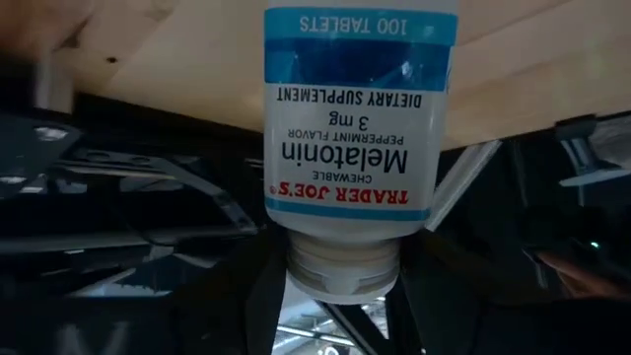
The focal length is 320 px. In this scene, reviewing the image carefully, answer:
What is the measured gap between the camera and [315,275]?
0.307 ft

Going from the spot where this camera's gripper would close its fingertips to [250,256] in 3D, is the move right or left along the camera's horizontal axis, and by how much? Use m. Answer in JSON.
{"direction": "left", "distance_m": 0.026}

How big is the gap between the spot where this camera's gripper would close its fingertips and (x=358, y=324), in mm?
184

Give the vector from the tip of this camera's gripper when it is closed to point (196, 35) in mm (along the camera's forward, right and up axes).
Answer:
(2, -53, 70)

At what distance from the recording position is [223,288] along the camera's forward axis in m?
0.06

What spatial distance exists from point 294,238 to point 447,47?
0.07 metres

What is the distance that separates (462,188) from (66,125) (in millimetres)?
317

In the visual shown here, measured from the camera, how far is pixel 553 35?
0.420ft

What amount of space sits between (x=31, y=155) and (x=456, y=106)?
0.22 m

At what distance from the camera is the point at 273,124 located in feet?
0.27

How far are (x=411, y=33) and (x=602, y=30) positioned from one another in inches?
4.37

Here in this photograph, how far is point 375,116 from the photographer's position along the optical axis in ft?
0.26

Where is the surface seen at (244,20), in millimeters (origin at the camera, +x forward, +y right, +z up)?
(105, -24, 53)

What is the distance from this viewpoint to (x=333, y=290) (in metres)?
0.09

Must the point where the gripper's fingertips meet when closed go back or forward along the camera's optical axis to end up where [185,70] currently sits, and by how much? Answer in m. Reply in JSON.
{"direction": "forward", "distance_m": 0.024}

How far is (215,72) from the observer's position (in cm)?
13.7

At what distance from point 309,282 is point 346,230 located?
0.070ft

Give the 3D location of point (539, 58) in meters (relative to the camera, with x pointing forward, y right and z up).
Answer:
(0.147, 0.103, 0.057)

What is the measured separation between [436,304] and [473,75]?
0.13m

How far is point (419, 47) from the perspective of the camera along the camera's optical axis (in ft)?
0.24

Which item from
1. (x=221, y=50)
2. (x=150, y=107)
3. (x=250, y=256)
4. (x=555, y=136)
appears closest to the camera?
(x=250, y=256)

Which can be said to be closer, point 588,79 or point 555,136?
point 588,79

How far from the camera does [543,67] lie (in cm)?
15.7

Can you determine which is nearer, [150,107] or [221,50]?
[221,50]

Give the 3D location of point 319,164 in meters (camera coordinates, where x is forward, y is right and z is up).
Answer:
(0.082, 0.001, 0.004)

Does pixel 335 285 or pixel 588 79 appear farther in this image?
pixel 588 79

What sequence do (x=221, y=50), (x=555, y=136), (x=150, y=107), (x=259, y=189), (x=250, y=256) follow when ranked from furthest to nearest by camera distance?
(x=555, y=136), (x=259, y=189), (x=150, y=107), (x=221, y=50), (x=250, y=256)
